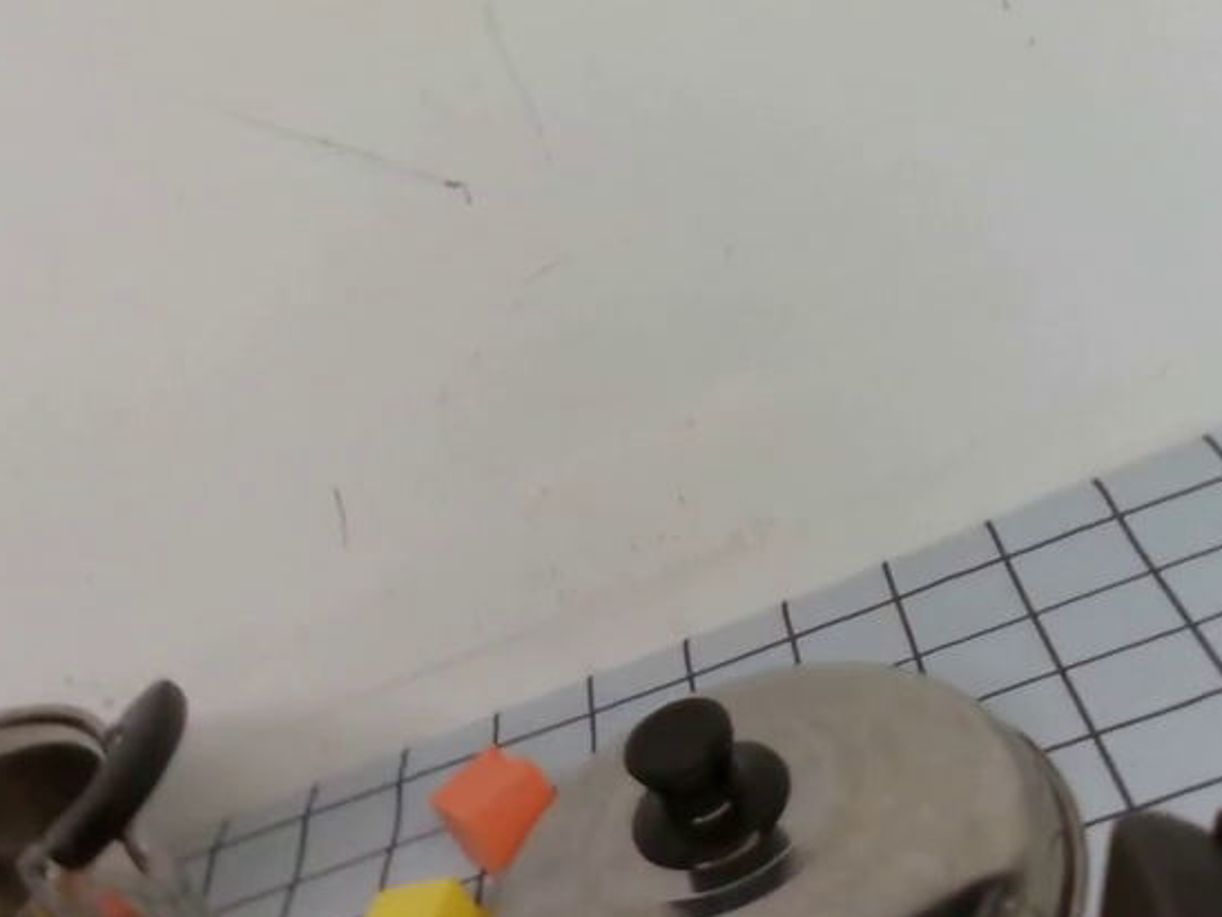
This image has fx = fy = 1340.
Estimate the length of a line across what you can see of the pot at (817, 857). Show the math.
Actual span: about 19.4 cm
Edges: (518, 858), (1084, 858)
Span in pixels = 1084 - 518 = 566 px
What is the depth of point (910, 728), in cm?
45.7
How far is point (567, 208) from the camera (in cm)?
52.5
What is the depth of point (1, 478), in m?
0.575
